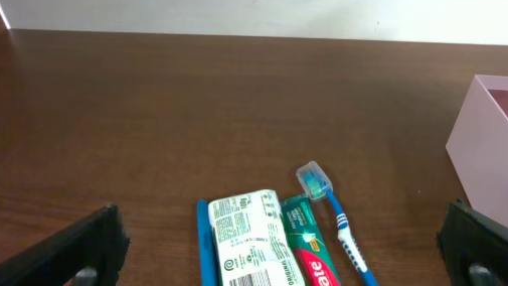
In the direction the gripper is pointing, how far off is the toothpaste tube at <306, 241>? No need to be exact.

11 centimetres

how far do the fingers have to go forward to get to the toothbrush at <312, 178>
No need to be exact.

17 centimetres

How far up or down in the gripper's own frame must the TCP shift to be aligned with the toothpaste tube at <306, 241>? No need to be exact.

down: 13 centimetres

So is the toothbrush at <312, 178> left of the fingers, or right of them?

right

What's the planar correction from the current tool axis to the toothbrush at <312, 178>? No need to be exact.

right: 3 centimetres / down: 12 centimetres

